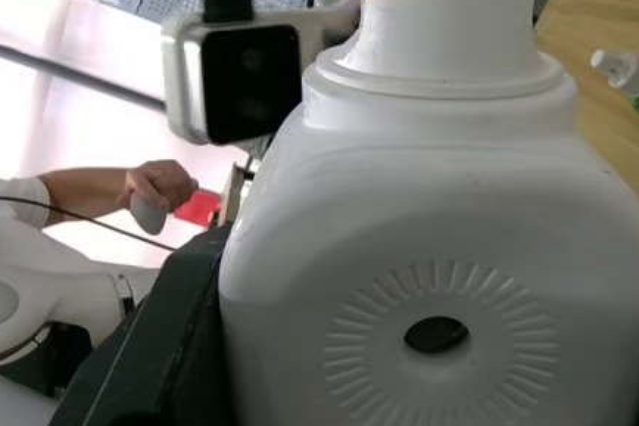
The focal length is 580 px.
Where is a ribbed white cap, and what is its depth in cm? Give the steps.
Location: (632, 74)
Endpoints: (613, 88), (630, 53)
Size in pixels = √((630 - 613)² + (88 - 53)²) = 39 px
Actual size ≈ 2.6 cm
Distance = focal length · actual size / size in pixels = 580 · 2.6 / 39 = 38.7 cm
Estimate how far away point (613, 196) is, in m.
0.066
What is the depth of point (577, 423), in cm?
7.5
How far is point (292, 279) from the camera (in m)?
0.066
